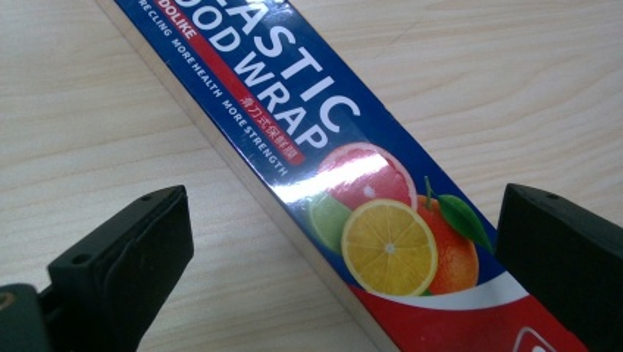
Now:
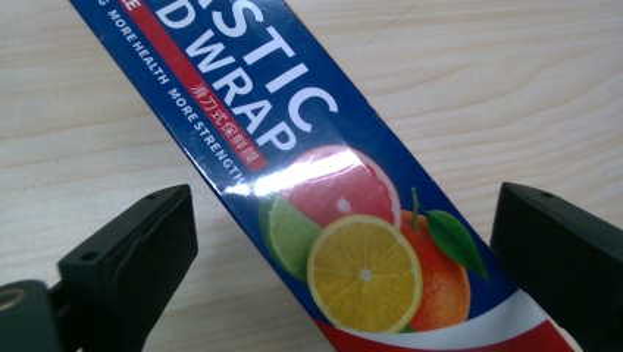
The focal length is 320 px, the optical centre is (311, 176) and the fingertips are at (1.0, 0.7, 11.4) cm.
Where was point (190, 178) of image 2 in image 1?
[227, 178]
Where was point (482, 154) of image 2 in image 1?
[486, 152]
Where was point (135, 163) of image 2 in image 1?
[179, 168]
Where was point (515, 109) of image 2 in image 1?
[513, 110]
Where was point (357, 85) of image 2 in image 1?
[375, 93]
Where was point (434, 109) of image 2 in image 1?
[440, 112]
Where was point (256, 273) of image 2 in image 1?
[288, 261]
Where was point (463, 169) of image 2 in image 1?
[469, 166]
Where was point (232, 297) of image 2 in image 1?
[268, 282]
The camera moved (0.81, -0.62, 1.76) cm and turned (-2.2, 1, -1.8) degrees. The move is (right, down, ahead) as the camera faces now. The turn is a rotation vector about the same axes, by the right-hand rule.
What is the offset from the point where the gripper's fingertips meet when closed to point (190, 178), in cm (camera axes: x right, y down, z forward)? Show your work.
Match in image 1: (227, 178)
Lens distortion: small
With the camera's turn undone = (227, 178) rotated by (2.2, -1, 1.8) degrees = (221, 163)
Shift in x = 221 - 190 = 31 px
Pixels from centre = 221 - 311 = -90 px
Depth = (focal length * move right - pixels from centre * move ahead) / shift = (320 * 0.81 - (-90) * 1.76) / 31 = (259.2 - (-158.4)) / 31 = 417.6 / 31 = 13.5 cm
Right of the camera = (x - centre x) * depth / focal length = (190 - 311) * 13.5 / 320 = -5.1 cm
Down from the camera = (y - centre y) * depth / focal length = (178 - 176) * 13.5 / 320 = 0.1 cm
From the fingertips = (right, down, depth) - fingertips = (-5.1, 0.1, 13.5) - (1.0, 0.7, 11.4) = (-6.1, -0.6, 2.1) cm
If I closed now, would that point be between the fingertips? no
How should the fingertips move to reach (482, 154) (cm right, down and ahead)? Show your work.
Match in image 1: (486, 152)
Lens distortion: small
With the camera's turn undone = (486, 152) rotated by (2.2, -1, 1.8) degrees = (480, 145)
Shift in y = 145 - 154 = -9 px, too small to triangulate
Estimated depth: about 15.8 cm
Right of the camera = (x - centre x) * depth / focal length = (482 - 311) * 15.8 / 320 = 8.4 cm
Down from the camera = (y - centre y) * depth / focal length = (154 - 176) * 15.8 / 320 = -1.1 cm
From the fingertips = (right, down, depth) - fingertips = (8.4, -1.1, 15.8) - (1.0, 0.7, 11.4) = (7.4, -1.8, 4.4) cm
If I closed now, would that point be between the fingertips? no
